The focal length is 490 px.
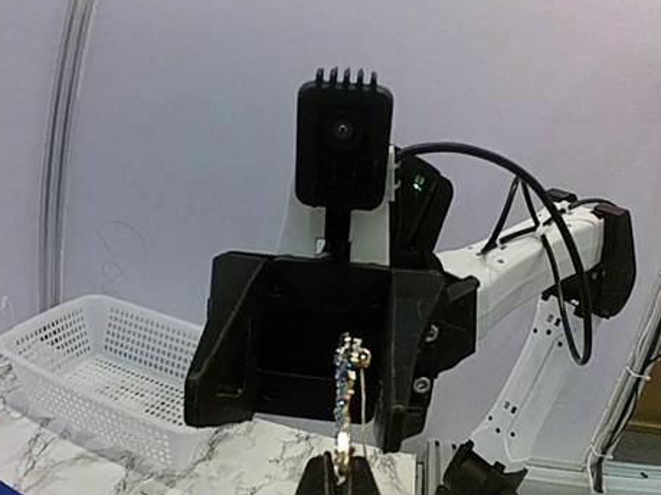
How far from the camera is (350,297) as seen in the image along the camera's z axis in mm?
199

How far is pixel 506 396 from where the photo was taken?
483 millimetres

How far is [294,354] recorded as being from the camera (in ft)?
0.671

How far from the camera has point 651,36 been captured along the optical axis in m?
0.547

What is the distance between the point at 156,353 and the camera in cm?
76.9

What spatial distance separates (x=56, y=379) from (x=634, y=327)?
0.814 meters

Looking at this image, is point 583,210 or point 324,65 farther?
point 324,65

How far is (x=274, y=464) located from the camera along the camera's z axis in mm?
628

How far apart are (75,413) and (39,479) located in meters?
0.110

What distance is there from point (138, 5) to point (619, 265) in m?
0.770

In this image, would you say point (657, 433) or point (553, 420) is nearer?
point (553, 420)

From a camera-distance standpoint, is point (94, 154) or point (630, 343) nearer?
point (630, 343)

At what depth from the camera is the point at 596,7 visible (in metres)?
0.555

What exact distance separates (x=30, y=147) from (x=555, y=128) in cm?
81.6

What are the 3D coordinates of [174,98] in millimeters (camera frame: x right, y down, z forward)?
(-242, -230, 705)

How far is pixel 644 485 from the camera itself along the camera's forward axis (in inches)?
25.50

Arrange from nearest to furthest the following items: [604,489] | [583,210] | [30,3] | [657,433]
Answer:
1. [583,210]
2. [30,3]
3. [604,489]
4. [657,433]

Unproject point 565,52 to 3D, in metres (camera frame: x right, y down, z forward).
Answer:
(0.326, -0.267, 0.581)

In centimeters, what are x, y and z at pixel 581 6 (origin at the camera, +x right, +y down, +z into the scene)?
(35.2, -33.5, 56.0)

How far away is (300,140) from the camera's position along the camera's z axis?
187 millimetres

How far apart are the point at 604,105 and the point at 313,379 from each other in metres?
0.604

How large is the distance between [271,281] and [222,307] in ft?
0.123

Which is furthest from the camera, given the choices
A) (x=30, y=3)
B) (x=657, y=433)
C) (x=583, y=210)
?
(x=657, y=433)
